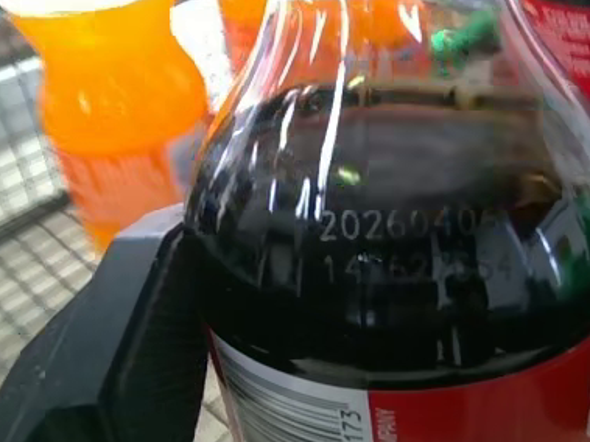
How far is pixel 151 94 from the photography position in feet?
0.716

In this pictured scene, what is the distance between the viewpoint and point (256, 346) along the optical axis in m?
0.072

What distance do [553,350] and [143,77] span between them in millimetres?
181

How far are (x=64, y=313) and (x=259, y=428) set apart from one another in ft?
0.092

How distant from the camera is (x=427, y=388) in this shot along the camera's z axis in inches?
2.56

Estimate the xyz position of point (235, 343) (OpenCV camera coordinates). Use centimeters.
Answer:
(-0.7, 1.4, 7.5)

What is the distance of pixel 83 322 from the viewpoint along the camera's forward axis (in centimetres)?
6.8

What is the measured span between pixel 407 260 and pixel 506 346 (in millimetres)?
14

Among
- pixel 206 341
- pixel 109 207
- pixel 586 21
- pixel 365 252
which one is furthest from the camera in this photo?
pixel 109 207

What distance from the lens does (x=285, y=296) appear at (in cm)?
6.8

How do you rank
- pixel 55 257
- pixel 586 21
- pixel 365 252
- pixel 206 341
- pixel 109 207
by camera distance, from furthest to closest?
pixel 55 257 → pixel 109 207 → pixel 586 21 → pixel 206 341 → pixel 365 252

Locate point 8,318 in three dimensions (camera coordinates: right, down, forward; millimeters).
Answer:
(-118, 40, 267)

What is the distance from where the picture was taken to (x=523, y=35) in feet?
0.248

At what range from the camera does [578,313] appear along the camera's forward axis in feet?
0.216

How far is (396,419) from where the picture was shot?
0.068 meters

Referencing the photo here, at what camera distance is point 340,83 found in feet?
0.237

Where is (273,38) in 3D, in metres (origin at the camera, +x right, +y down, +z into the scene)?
(-0.003, -0.023, 0.078)

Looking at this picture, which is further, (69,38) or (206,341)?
(69,38)

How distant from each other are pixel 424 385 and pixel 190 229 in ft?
0.115

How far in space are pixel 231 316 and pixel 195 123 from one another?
17.1 centimetres

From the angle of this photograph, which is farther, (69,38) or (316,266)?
(69,38)

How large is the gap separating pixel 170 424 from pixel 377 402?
25 millimetres
